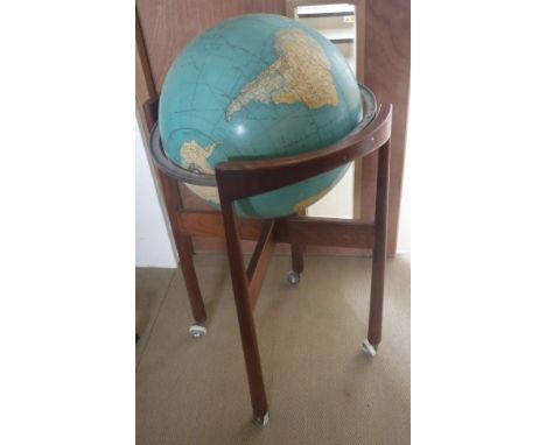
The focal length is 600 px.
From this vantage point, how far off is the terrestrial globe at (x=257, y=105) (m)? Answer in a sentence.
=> From where the picture was taken, the terrestrial globe at (x=257, y=105) is about 1.38 meters away.
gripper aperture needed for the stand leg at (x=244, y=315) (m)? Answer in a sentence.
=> To fit around the stand leg at (x=244, y=315), the fingers should spread 0.04 meters.
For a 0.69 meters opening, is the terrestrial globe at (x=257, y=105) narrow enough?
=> yes
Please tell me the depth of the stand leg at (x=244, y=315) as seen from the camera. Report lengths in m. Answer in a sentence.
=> The distance from the camera to the stand leg at (x=244, y=315) is 1.64 meters.
